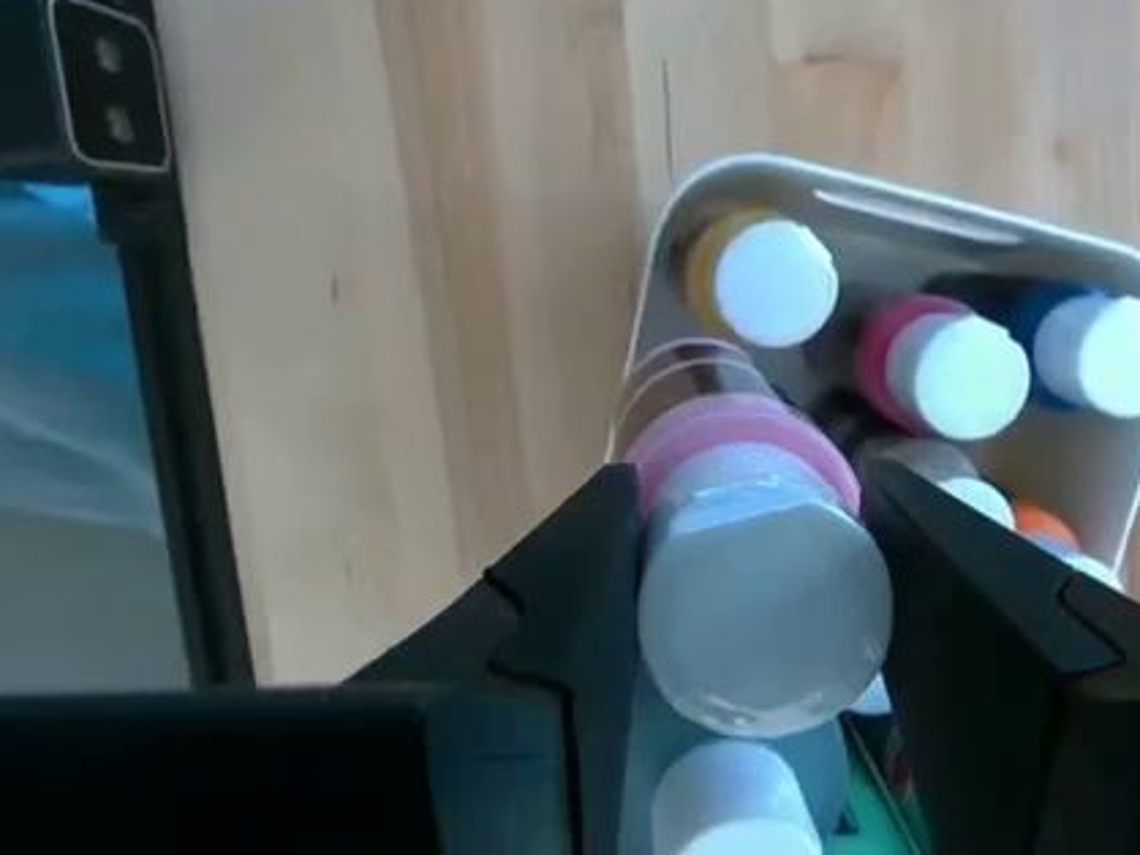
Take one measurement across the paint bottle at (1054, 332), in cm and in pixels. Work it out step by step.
Real size: about 3.0 cm
Edges: (1039, 400), (1065, 284)
Size in pixels = sqrt((1065 - 1039)^2 + (400 - 284)^2) = 119 px
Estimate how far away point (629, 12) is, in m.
0.277
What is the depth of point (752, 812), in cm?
14.3
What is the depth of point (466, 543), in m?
0.294
